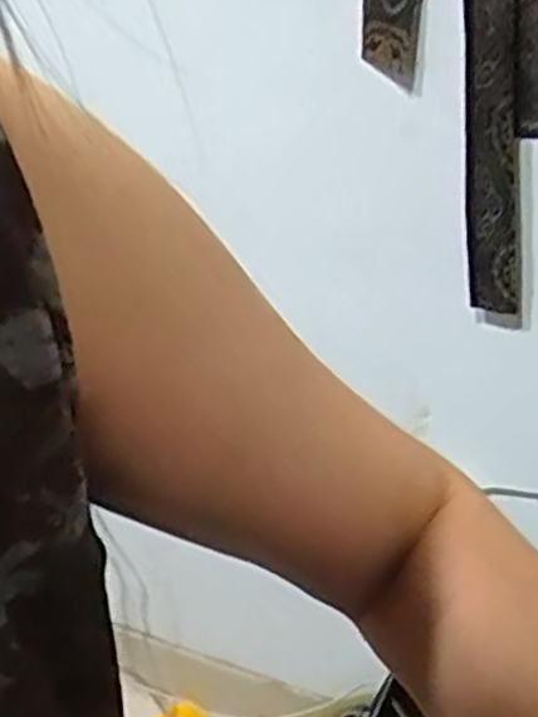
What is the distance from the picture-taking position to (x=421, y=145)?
0.62 meters

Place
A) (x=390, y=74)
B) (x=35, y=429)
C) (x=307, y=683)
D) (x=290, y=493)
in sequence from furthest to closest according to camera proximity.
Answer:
(x=307, y=683) > (x=390, y=74) > (x=290, y=493) > (x=35, y=429)

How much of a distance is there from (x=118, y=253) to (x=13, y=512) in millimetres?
106

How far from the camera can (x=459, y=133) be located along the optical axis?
602 mm

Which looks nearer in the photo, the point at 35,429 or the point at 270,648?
the point at 35,429

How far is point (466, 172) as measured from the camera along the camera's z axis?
61.1 centimetres

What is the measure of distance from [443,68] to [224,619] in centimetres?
67.9

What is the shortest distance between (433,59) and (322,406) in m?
0.34

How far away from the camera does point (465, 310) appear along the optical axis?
664 mm

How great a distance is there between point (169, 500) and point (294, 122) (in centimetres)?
43.7

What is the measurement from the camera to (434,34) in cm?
58.1

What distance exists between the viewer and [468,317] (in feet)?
2.20

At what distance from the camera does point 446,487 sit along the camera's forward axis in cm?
34.9

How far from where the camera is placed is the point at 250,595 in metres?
1.01

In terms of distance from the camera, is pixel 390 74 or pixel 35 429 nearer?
pixel 35 429

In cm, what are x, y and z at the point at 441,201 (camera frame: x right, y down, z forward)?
(12.3, -10.9, 63.5)

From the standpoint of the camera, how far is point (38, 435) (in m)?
0.23

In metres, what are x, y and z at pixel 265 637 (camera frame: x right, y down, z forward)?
(-0.004, 0.327, 1.019)

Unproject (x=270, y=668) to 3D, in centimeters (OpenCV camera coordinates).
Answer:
(0.2, 36.5, 101.7)

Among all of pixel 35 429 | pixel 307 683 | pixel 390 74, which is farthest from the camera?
pixel 307 683

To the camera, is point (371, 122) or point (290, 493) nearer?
point (290, 493)

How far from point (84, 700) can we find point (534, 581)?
0.560 ft

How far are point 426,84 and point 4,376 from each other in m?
0.46
